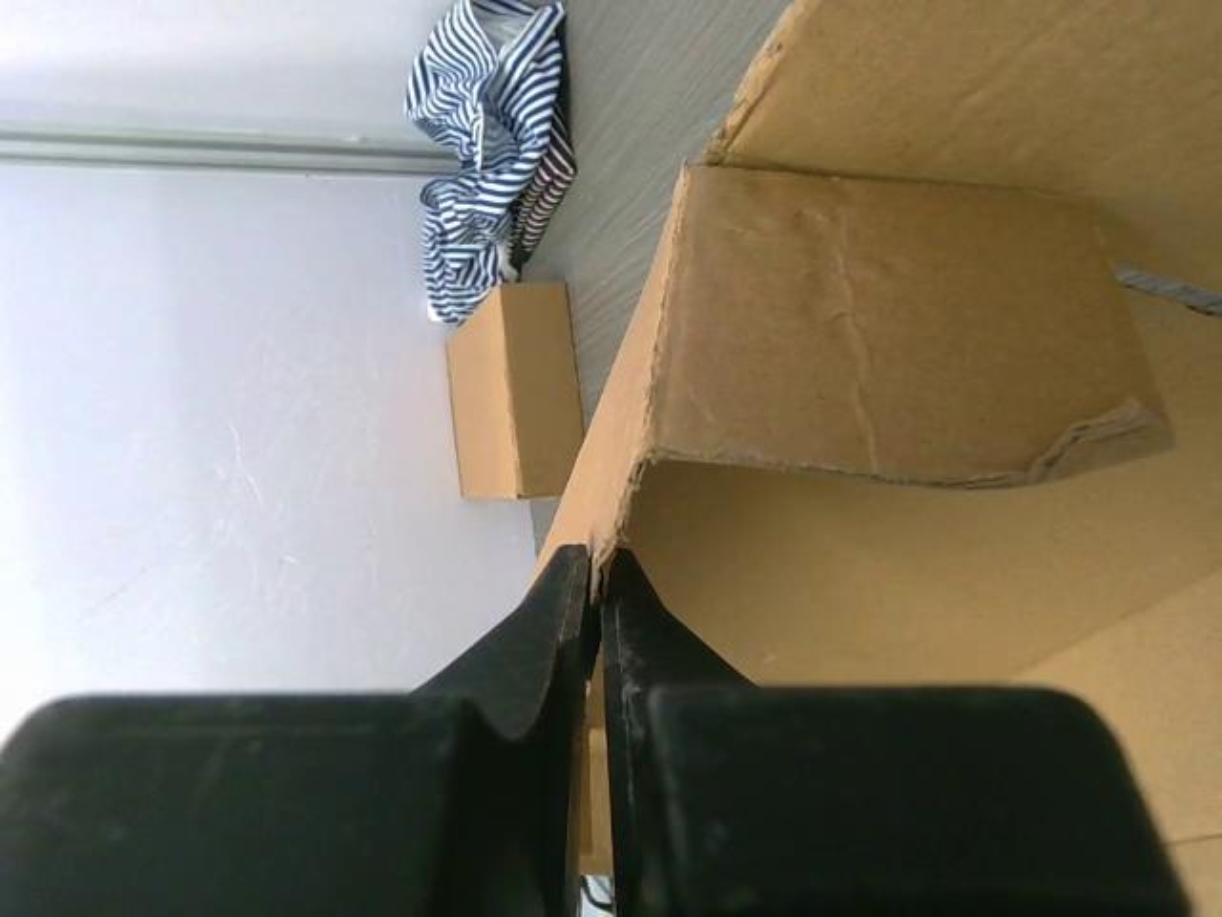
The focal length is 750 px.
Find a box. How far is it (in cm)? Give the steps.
Position in the image: (516, 400)
Opposite edges: (503, 285), (525, 497)
Apparent size = √((525 - 503)² + (497 - 285)²) = 213 px
True size ≈ 17.9 cm
Distance = focal length × true size / apparent size = 750 × 17.9 / 213 = 63.0 cm
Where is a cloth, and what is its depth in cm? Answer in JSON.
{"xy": [489, 65], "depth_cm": 58.6}
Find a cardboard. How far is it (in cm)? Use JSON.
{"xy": [1072, 96], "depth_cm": 9.8}
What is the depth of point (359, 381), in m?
0.84
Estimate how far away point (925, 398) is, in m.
0.10
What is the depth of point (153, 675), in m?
0.75
